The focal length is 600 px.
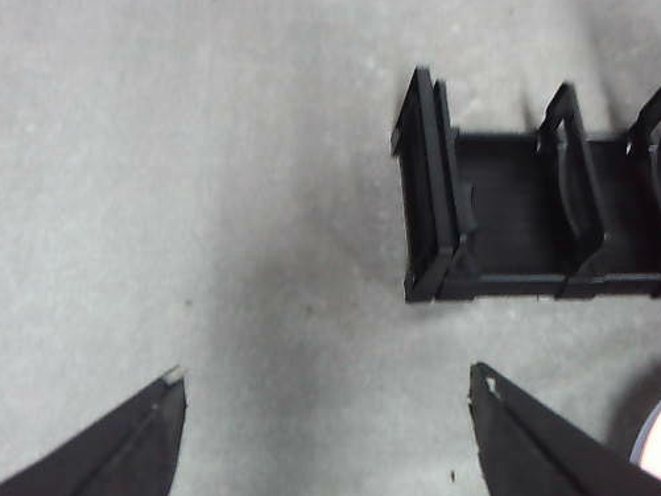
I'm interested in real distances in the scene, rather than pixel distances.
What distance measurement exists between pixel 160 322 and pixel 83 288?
2.04 inches

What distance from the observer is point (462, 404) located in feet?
1.163

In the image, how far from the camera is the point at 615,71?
0.469 m

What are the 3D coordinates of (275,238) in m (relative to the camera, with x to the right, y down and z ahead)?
(-0.036, -0.006, 0.387)

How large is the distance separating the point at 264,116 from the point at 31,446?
0.251 meters

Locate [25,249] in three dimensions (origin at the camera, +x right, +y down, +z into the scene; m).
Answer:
(-0.188, 0.001, 0.371)

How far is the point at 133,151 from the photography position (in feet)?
1.328

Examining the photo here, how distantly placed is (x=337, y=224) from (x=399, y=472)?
0.512 feet

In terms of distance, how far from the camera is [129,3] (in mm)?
457

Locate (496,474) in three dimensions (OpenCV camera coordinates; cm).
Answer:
(2.9, 4.0, 10.7)

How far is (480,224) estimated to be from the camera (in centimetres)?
39.4

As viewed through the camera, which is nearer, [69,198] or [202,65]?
[69,198]

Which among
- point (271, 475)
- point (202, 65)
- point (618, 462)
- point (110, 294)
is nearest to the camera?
point (618, 462)

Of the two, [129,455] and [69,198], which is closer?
[129,455]

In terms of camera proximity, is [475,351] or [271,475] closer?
[271,475]

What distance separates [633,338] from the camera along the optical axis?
0.380 meters

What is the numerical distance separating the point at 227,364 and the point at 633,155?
0.301 m

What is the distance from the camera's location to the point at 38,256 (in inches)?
14.54

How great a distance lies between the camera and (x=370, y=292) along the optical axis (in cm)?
37.8

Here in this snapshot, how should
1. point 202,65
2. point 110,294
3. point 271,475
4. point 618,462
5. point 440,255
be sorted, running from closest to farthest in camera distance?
point 618,462 → point 440,255 → point 271,475 → point 110,294 → point 202,65

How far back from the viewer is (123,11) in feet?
1.484

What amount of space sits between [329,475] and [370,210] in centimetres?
16.8

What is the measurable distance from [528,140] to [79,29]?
33.4 centimetres
